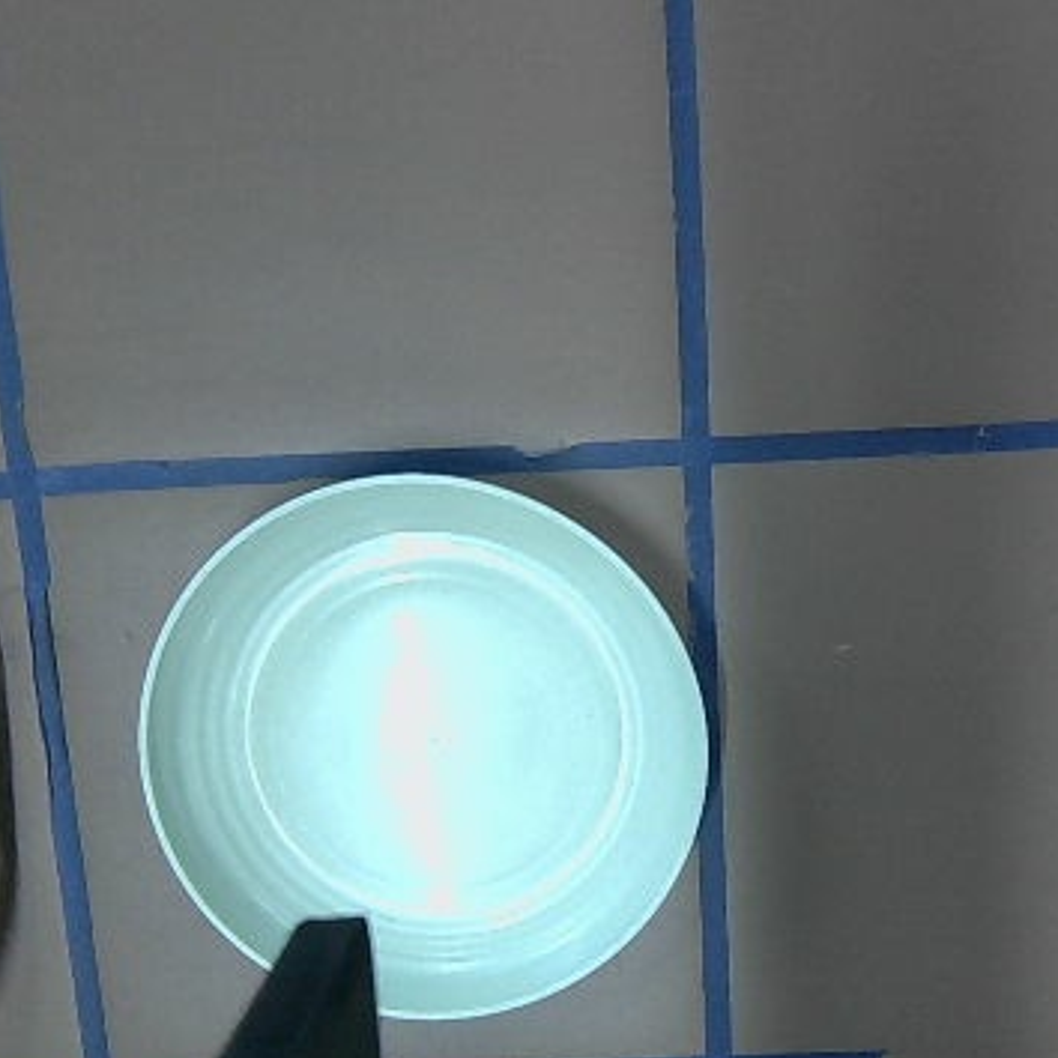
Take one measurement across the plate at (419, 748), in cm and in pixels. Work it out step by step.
Physical size ≈ 19.9 cm
Opposite edges: (162, 634), (688, 854)
Size in the image = √((688 - 162)² + (854 - 634)²) = 570 px
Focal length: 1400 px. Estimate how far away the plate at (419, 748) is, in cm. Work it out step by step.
Distance = focal length · physical size / size in the image = 1400 · 19.9 / 570 = 48.9 cm
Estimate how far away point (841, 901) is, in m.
0.526
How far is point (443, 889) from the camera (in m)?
0.516
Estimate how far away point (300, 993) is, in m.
0.126
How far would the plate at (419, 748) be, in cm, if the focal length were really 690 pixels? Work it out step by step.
Distance = focal length · physical size / size in the image = 690 · 19.9 / 570 = 24.1 cm
